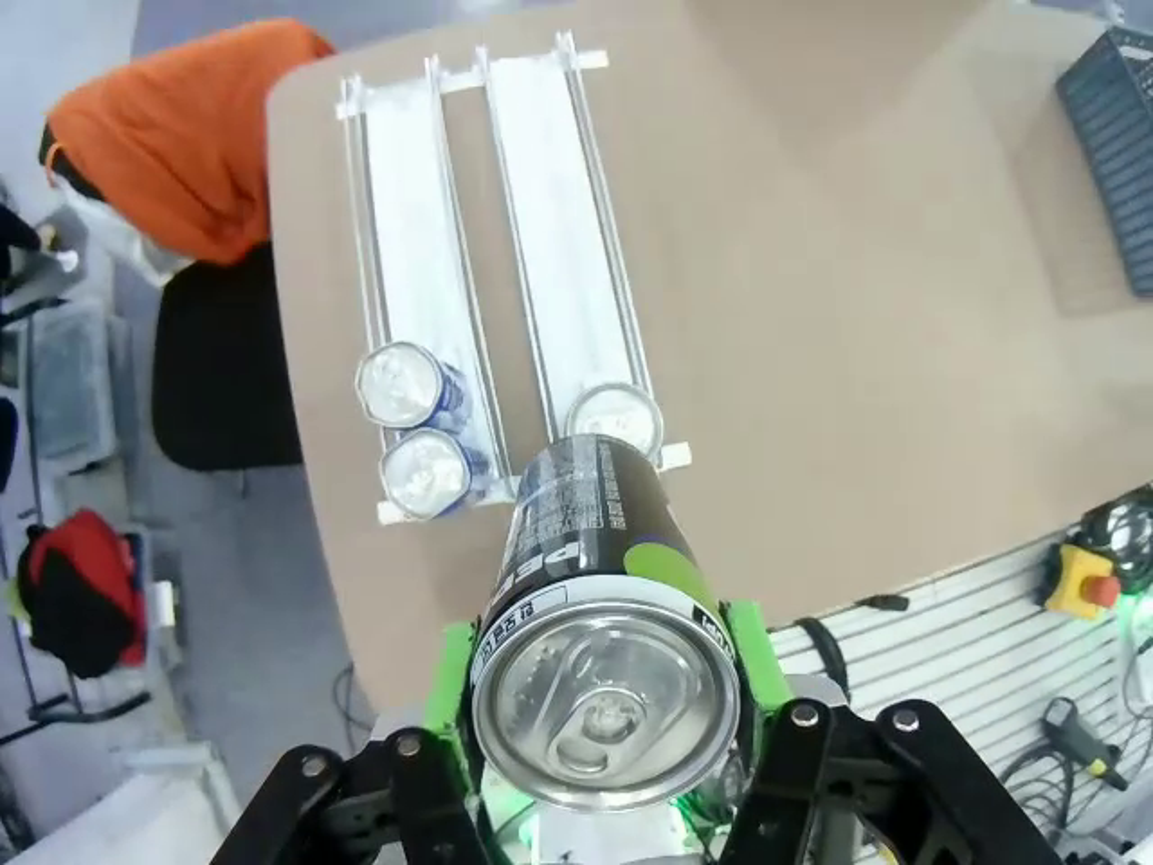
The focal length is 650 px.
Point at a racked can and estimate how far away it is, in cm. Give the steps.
Pixel: (429, 473)
Edge pixels: (414, 430), (451, 509)
Apparent span = sqrt((451 - 414)^2 + (509 - 430)^2) = 87 px
Real span ≈ 5.0 cm
Depth = focal length * real span / apparent span = 650 * 5.0 / 87 = 37.4 cm
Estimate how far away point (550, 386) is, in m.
0.502
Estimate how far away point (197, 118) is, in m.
0.726
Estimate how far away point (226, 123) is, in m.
0.754
